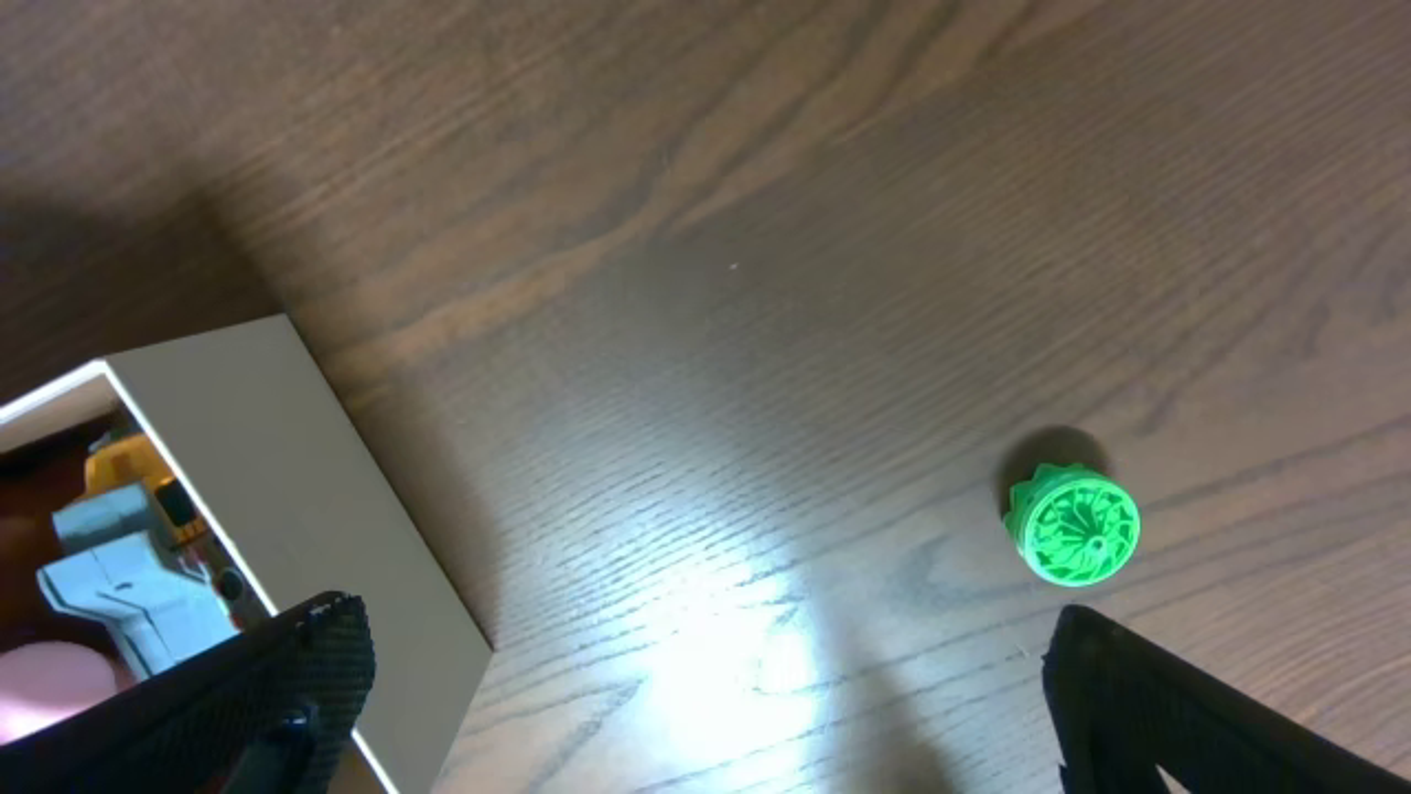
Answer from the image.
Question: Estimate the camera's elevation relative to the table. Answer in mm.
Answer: Approx. 312mm.

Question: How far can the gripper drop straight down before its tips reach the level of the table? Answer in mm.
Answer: Approx. 228mm.

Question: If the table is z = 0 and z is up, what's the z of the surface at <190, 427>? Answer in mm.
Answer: Approx. 87mm.

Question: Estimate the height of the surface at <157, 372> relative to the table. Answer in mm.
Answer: Approx. 85mm.

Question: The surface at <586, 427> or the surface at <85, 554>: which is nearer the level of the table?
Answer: The surface at <586, 427>.

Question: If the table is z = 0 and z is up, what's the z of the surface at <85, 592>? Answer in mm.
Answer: Approx. 79mm.

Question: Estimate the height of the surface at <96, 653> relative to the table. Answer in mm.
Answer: Approx. 73mm.

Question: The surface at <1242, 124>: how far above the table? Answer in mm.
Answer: Approx. 0mm.

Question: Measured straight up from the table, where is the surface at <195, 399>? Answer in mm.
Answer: Approx. 78mm.

